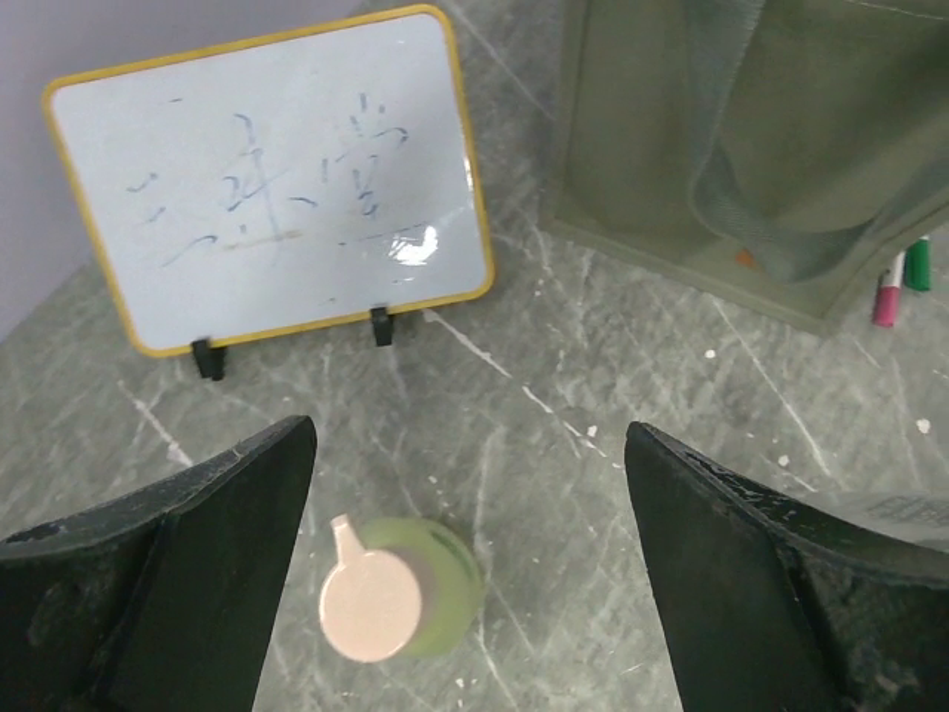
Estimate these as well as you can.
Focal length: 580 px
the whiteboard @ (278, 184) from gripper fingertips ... 13.9 in
